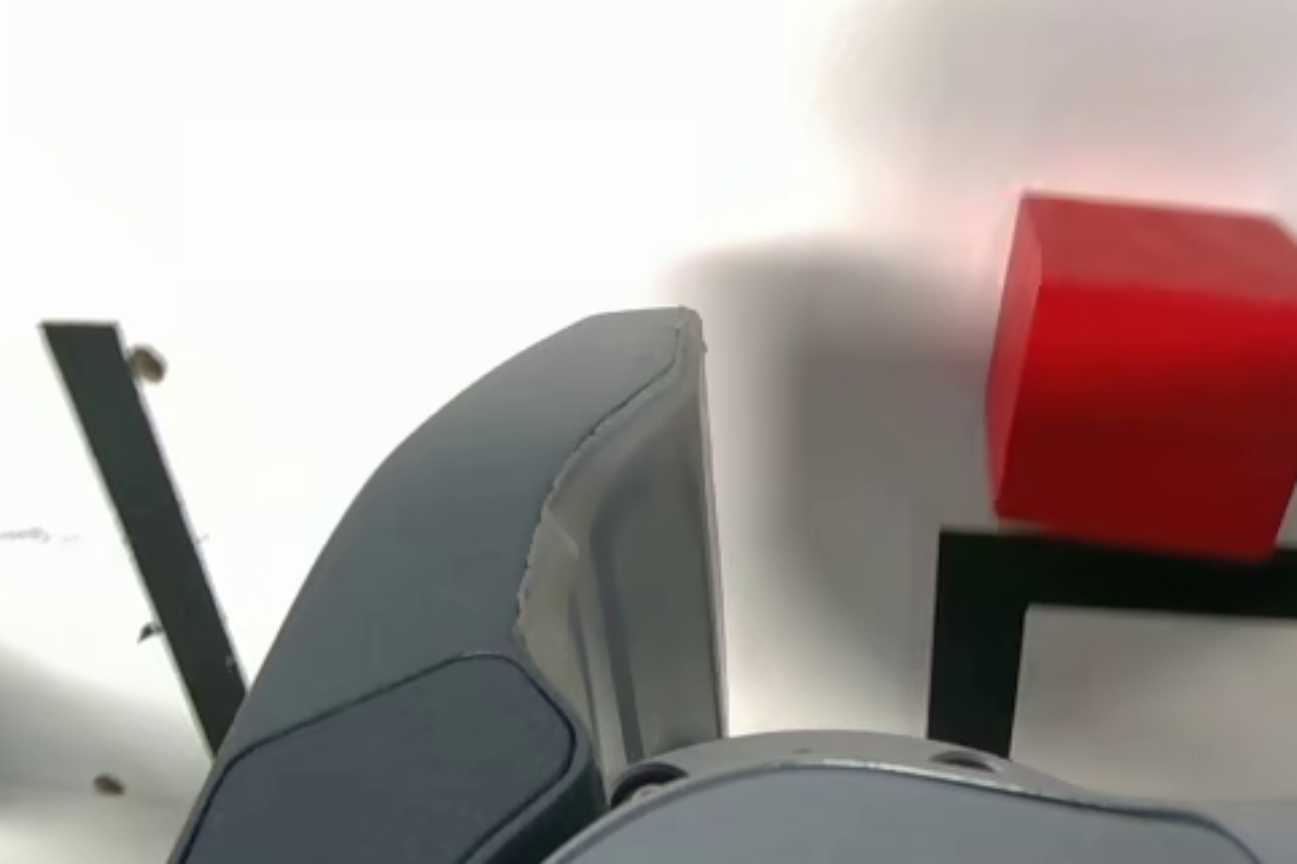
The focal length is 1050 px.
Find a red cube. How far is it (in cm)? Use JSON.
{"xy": [1171, 340], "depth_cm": 14.1}
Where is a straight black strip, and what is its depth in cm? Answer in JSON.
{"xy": [90, 359], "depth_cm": 22.8}
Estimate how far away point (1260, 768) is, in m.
0.219
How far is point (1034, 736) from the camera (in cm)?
22.7
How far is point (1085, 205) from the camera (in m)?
0.169
